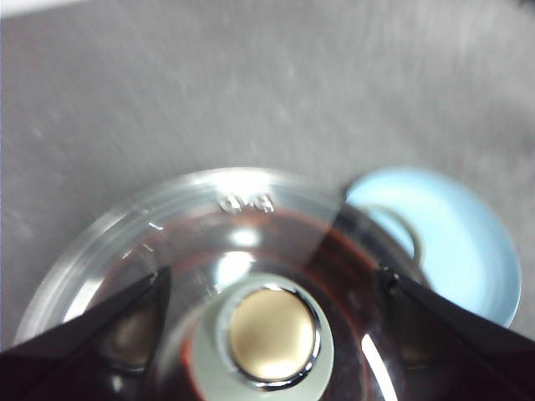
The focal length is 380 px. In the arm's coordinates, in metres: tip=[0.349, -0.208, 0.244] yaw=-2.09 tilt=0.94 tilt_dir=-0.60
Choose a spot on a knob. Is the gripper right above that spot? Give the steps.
Knob: pixel (272, 335)
Going straight down, the gripper lands at: (263, 310)
Offset right in the image ≈ 0.003 m
Offset up in the image ≈ -0.010 m
Image right, in the arm's axes = (cos(yaw), sin(yaw)) = (cos(-2.09), sin(-2.09)) = (-0.496, -0.868)
Image up, in the arm's axes = (-sin(yaw), cos(yaw)) = (0.868, -0.496)
Move = offset right * image right + offset up * image up = 0.003 * (-0.496, -0.868) + (-0.010) * (0.868, -0.496) = (-0.010, 0.002) m
Target = tip + move = (0.349, -0.208) + (-0.010, 0.002) = (0.339, -0.206) m
Length of the move = sqrt((-0.010)^2 + 0.002^2) = 0.010 m
Lined up (within 0.02 m)? 0.010 < 0.02, so yes
